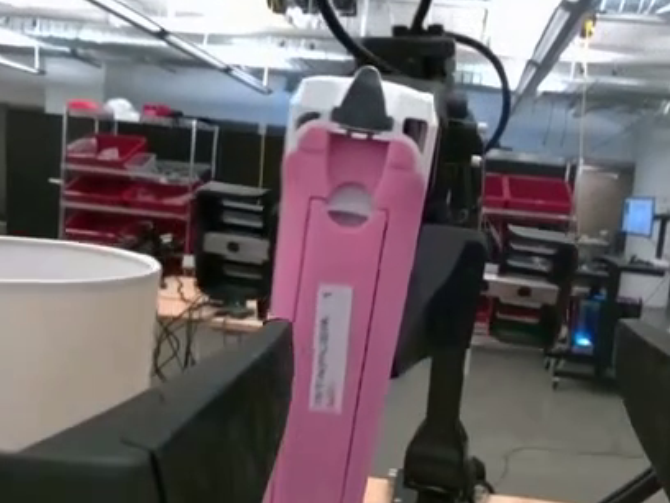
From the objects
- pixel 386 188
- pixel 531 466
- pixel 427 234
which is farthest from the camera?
pixel 531 466

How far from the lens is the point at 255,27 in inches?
200.34

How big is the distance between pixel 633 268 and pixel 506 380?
1.29 meters

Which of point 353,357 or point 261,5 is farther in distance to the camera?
point 261,5

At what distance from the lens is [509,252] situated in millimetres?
244

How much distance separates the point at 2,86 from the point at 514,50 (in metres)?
4.84

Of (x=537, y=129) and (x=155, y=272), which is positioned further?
(x=537, y=129)

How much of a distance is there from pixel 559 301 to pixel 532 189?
4.92 meters

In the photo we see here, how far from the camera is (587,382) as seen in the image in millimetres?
4054

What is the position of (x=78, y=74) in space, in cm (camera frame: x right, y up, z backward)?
(-247.1, 172.3, -557.5)

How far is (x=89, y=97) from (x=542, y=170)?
452.0 cm

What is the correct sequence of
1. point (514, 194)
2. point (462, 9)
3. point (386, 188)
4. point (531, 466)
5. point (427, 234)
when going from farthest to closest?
point (514, 194) → point (462, 9) → point (531, 466) → point (427, 234) → point (386, 188)

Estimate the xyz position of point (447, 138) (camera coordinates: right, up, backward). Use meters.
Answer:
(0.052, 0.052, -0.240)

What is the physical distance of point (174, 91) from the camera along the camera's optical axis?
220.91 inches

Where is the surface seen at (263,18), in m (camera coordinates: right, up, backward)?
(-0.638, 2.149, -5.054)

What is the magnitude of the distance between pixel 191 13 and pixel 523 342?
17.886ft

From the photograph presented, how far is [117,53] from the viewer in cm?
563.3

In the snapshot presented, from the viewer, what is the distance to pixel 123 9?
15.466ft

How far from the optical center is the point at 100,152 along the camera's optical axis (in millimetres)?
5043

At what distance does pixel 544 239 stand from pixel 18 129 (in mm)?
5572

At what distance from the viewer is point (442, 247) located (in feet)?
0.73

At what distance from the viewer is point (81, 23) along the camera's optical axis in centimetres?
541.8
